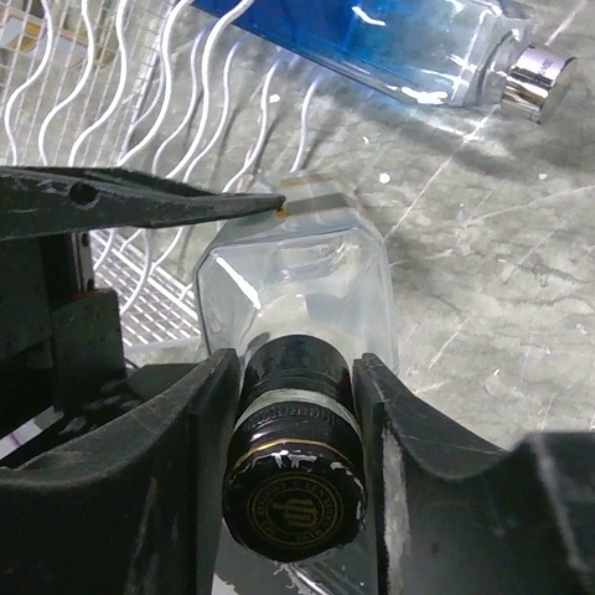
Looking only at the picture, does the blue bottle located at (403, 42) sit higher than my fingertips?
yep

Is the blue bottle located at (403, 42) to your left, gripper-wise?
nope

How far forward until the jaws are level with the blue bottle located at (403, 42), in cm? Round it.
24

